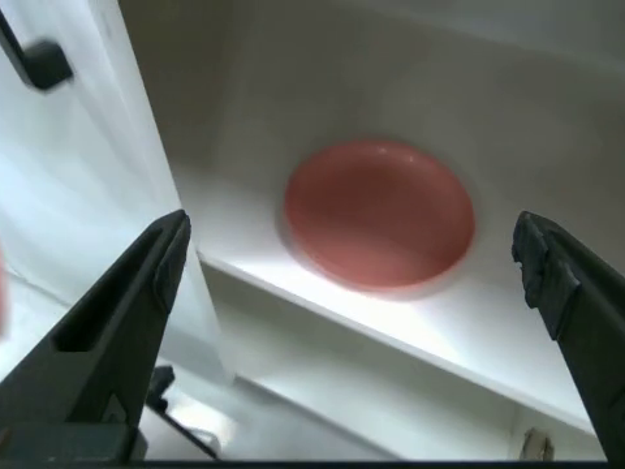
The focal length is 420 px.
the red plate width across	0.158 meters.
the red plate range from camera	0.356 meters.
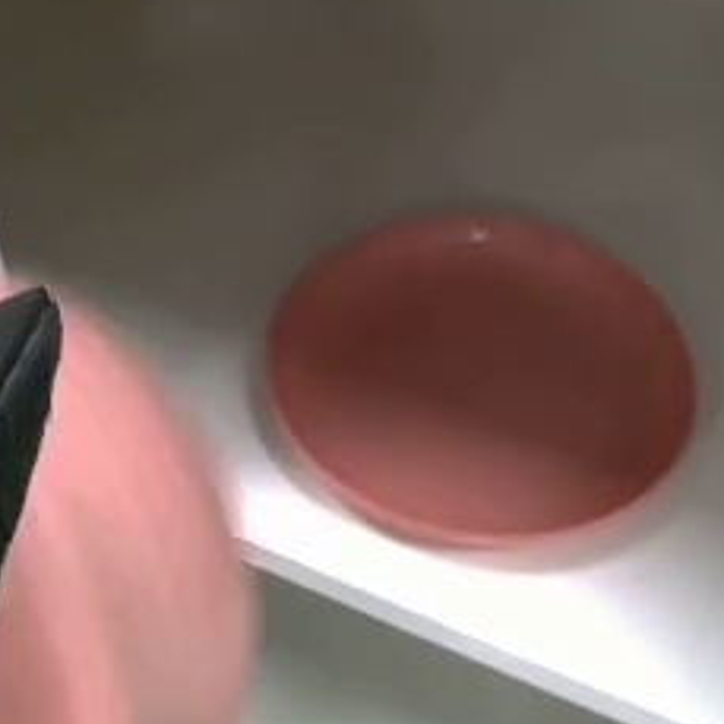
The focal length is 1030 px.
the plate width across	0.157 meters.
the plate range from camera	0.377 meters.
